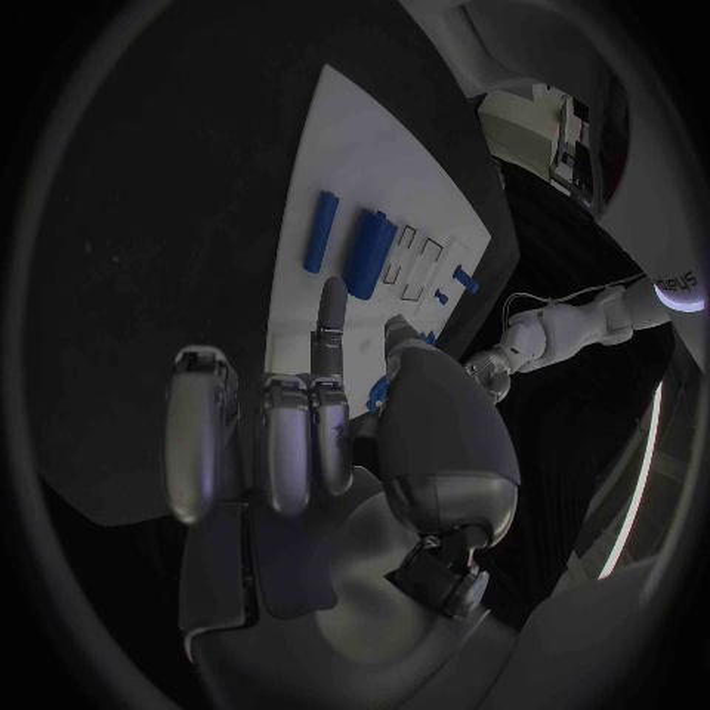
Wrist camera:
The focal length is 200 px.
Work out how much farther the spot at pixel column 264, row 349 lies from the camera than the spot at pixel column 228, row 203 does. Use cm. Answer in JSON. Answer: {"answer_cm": 8.9}
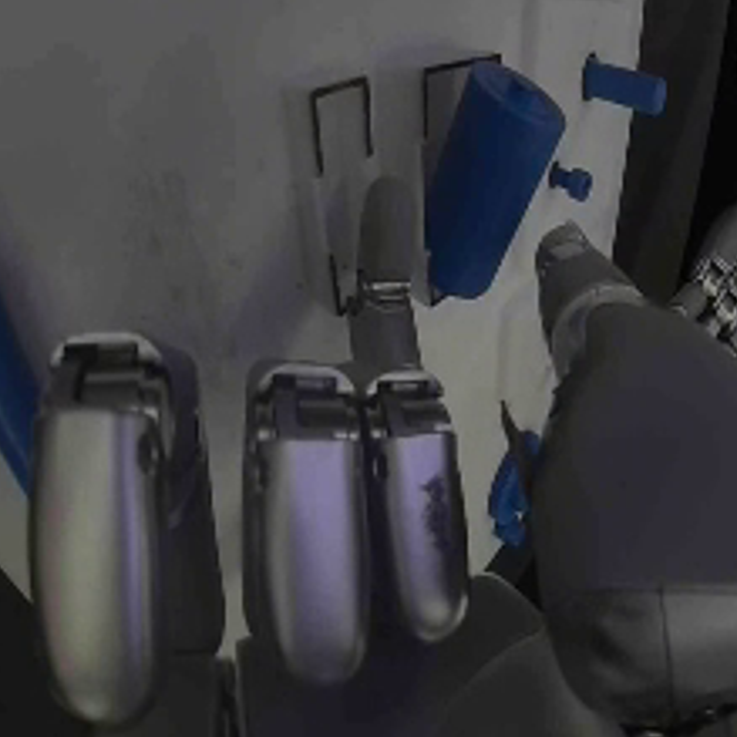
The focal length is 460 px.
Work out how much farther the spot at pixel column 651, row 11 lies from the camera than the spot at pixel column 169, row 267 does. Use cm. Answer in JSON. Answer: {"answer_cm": 12.9}
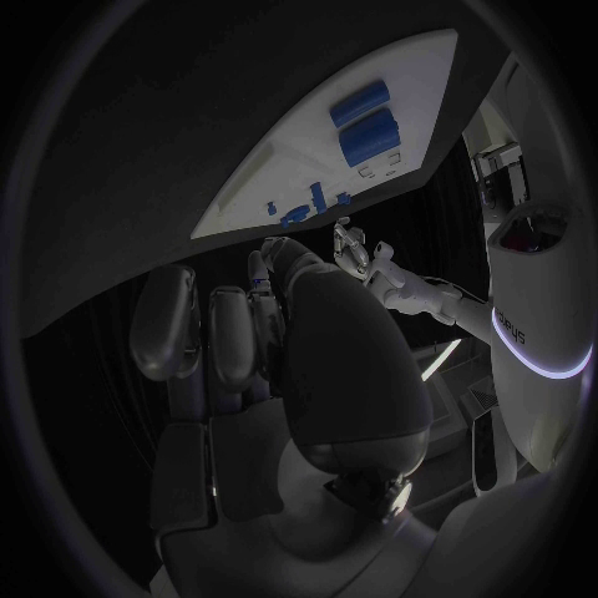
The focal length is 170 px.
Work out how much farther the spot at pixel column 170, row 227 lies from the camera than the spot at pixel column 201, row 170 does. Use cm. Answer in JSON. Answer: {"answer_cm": 6.4}
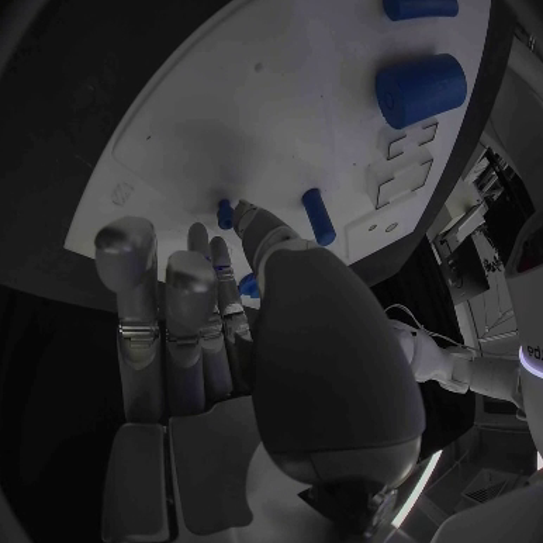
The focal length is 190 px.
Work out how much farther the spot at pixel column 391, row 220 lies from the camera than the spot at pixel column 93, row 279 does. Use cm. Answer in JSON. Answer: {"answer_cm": 8.7}
